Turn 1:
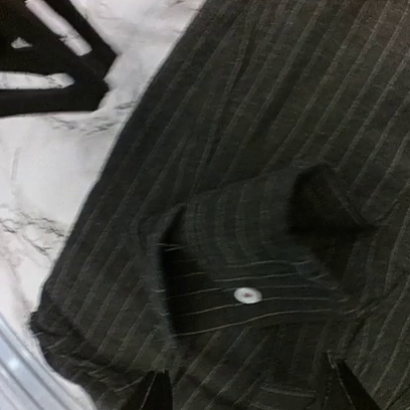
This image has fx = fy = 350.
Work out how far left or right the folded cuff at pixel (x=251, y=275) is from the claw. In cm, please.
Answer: 0.8 cm right
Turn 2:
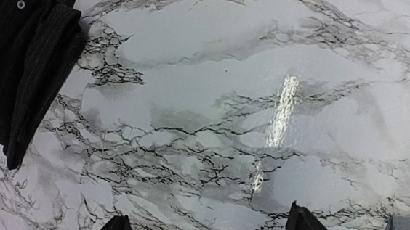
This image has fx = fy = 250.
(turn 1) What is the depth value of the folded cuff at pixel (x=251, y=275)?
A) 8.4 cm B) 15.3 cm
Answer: B) 15.3 cm
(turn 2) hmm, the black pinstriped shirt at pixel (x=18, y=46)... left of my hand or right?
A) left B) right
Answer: A) left
